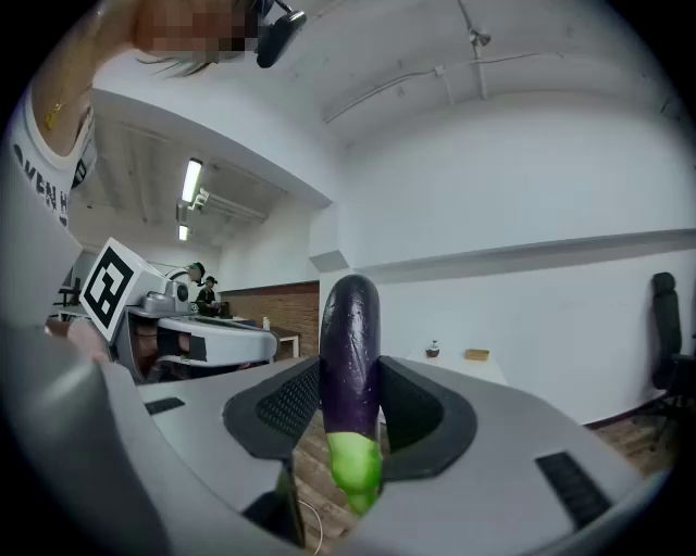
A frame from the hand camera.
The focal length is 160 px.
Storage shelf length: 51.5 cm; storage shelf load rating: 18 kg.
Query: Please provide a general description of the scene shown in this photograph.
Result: The photograph shows a wide-angle view of a white-walled room with a wooden floor, seen from a gripper. A person stands close by at the left, while other people and equipment are visible in the background. Further away, a pale table with small items stands by the wall, and there is a dark chair at the right.
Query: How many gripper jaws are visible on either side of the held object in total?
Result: Two jaws
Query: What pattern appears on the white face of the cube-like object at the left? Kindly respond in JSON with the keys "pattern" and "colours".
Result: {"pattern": "square fiducial-style marker", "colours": ["black", "white"]}
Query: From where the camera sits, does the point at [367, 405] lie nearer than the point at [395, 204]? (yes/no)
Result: yes
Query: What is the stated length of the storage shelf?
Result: 51.5 cm
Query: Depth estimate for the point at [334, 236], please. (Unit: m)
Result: 1.53 m
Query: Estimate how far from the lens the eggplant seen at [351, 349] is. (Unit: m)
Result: 0.10 m
